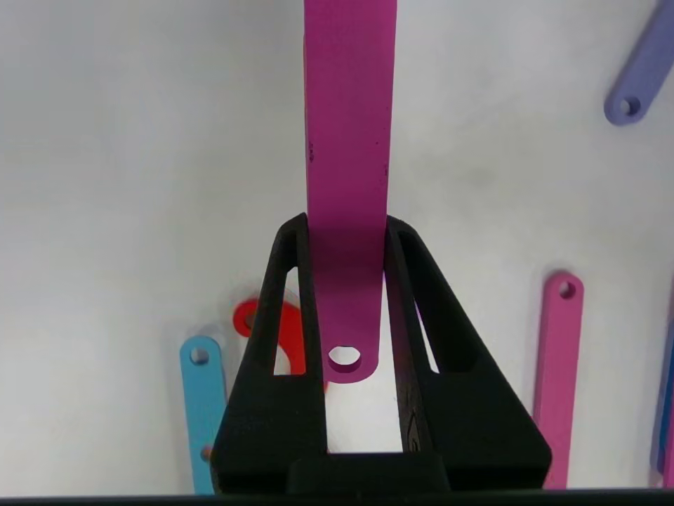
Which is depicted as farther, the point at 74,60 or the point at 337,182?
the point at 74,60

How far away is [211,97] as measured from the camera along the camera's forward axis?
219mm

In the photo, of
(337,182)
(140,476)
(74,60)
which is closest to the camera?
(337,182)

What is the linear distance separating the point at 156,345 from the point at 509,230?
19.0cm

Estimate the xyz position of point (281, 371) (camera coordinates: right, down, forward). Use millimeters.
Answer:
(-29, 61, 235)

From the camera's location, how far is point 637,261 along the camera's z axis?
9.62 inches

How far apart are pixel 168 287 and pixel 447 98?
0.169 m

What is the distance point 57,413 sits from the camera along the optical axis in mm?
227

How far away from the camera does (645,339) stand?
0.249 m

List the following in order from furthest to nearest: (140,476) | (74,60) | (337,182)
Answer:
(140,476), (74,60), (337,182)

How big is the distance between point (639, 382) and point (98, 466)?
292mm

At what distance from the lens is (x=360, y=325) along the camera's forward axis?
13.0 centimetres

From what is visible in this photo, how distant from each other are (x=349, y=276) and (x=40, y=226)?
180 mm

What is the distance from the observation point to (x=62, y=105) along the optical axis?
0.214 m

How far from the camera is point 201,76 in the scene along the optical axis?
218mm

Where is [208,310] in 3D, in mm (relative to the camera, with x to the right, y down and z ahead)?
(-66, 29, 228)

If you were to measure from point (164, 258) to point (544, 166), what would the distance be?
0.651ft

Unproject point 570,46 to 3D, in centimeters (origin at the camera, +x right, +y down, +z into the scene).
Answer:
(11.7, -10.4, 23.1)

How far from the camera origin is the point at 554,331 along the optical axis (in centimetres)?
23.8

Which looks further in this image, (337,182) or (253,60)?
(253,60)

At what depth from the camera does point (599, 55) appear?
232 millimetres

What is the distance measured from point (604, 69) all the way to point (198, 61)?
8.01 inches

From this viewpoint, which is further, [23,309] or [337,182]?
[23,309]
